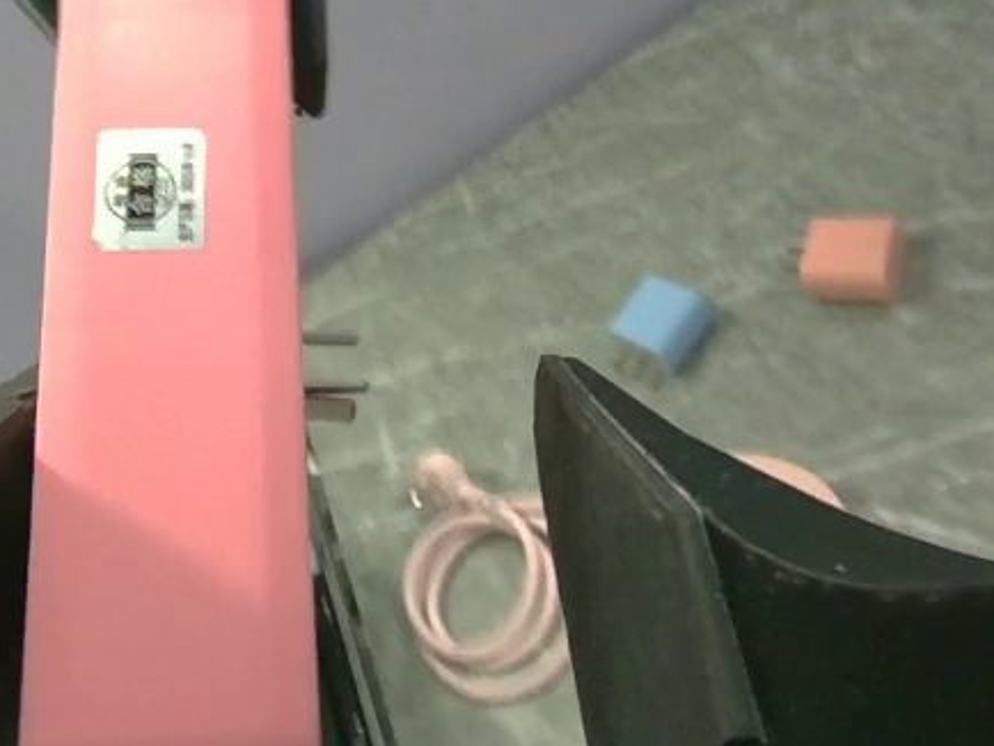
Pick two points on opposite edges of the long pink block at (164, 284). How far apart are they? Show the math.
Real size: about 2.8 cm
Endpoints: (46, 284), (296, 284)
Size in pixels = 296 - 46 = 250 px
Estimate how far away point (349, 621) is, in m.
0.583
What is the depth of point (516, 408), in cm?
60.9
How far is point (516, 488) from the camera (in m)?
0.574
